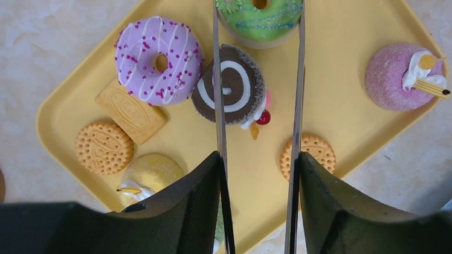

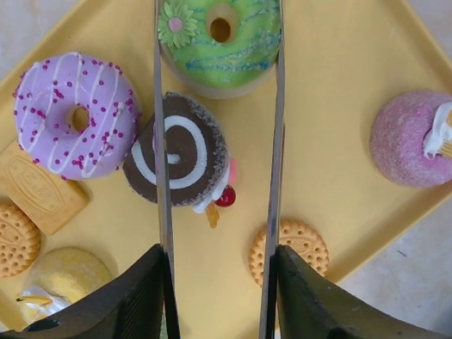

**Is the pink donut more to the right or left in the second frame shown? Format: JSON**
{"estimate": "left"}

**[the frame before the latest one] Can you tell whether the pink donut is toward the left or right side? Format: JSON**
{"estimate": "left"}

